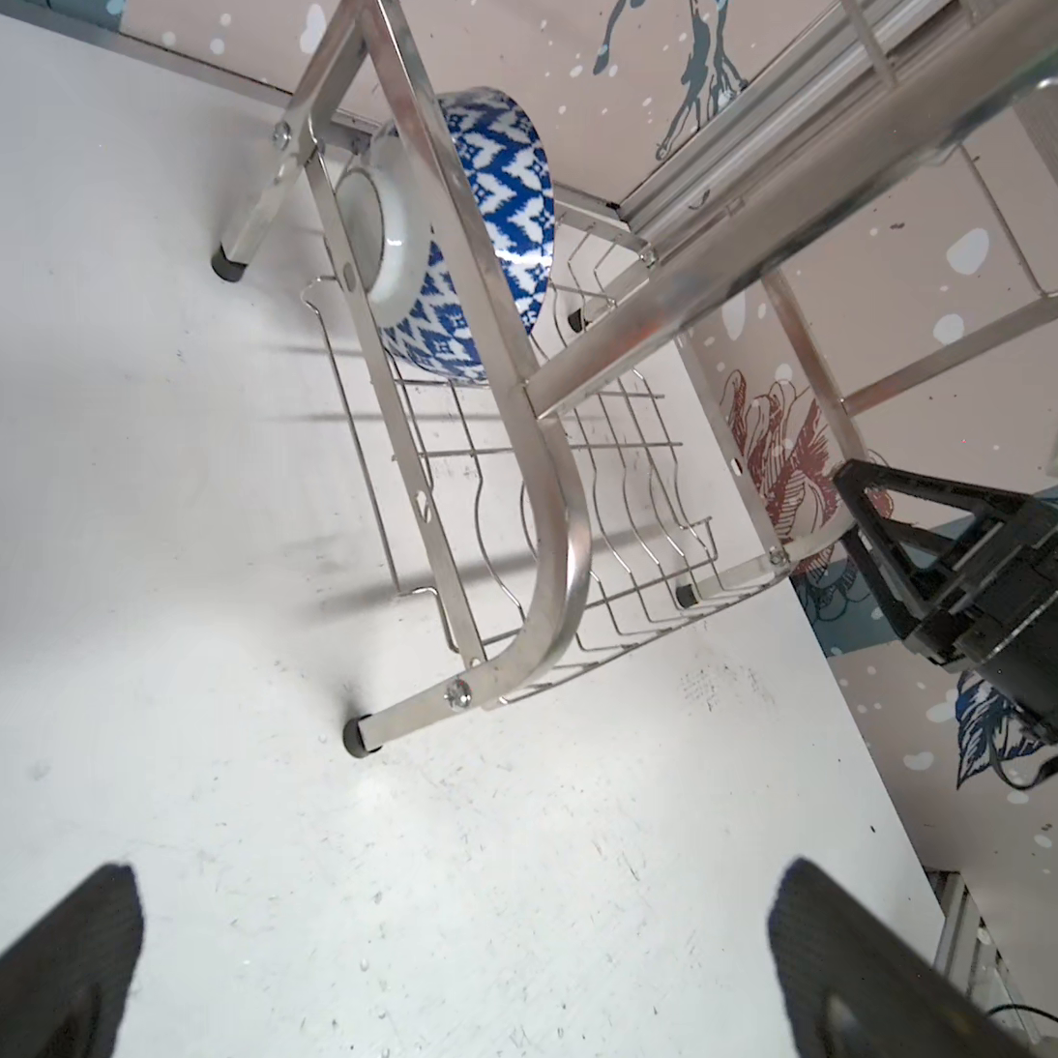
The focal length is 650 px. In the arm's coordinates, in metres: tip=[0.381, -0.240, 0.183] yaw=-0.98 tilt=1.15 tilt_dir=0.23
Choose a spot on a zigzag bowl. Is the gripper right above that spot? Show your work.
Zigzag bowl: pixel (516, 204)
Where the gripper would land: (114, 928)
Error right in the picture ≈ 0.049 m
Error up in the picture ≈ 0.217 m
Picture right, in the arm's axes = (cos(yaw), sin(yaw)) = (cos(-0.98), sin(-0.98)) = (0.557, -0.830)
Picture up, in the arm's axes = (-sin(yaw), cos(yaw)) = (0.830, 0.557)
Move = error right · picture right + error up · picture up = 0.049 · (0.557, -0.830) + 0.217 · (0.830, 0.557) = (0.207, 0.080) m
Goal = tip + move = (0.381, -0.240) + (0.207, 0.080) = (0.588, -0.160) m
Distance to move = √(0.207² + 0.080²) = 0.222 m
Lined up (within 0.02 m)? 0.222 ≥ 0.02, so no
